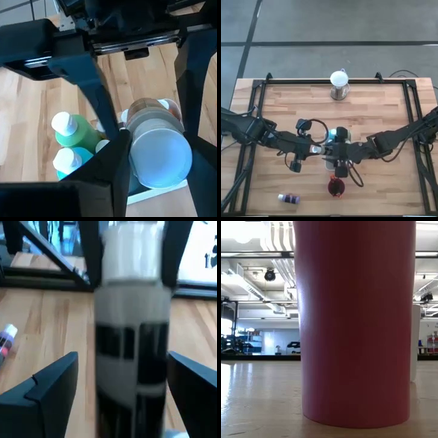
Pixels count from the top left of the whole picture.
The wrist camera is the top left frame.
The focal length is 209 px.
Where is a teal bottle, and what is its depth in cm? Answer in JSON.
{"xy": [69, 160], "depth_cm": 24.0}
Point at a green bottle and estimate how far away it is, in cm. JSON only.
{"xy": [69, 130], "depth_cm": 27.3}
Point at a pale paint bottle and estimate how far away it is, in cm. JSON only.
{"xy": [160, 159], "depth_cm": 8.5}
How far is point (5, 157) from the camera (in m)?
0.460
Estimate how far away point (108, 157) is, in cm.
7.5
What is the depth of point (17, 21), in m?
2.393
